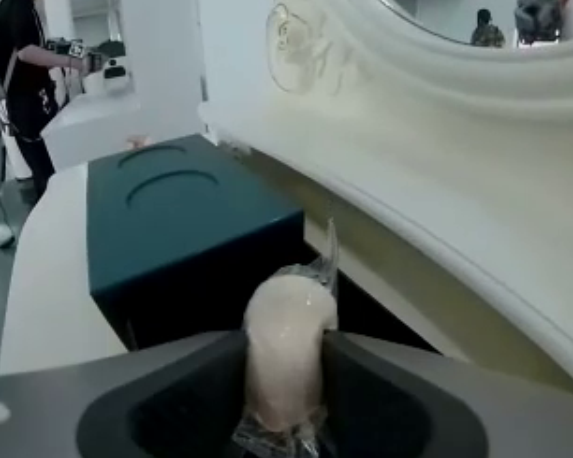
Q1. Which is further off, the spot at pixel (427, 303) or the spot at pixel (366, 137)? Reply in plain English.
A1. It's the spot at pixel (366, 137).

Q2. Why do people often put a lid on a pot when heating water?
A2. A lid keeps the heat in, so the water boils sooner.

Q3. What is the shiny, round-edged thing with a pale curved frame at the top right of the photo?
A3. a mirror

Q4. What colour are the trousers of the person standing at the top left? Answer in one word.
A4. Black

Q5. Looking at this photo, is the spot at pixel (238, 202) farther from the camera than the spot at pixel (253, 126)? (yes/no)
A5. no

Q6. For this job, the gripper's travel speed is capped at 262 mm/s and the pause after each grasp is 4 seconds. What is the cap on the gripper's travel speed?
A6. 262 mm/s

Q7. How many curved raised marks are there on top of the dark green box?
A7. There are two curved marks on top of the box.

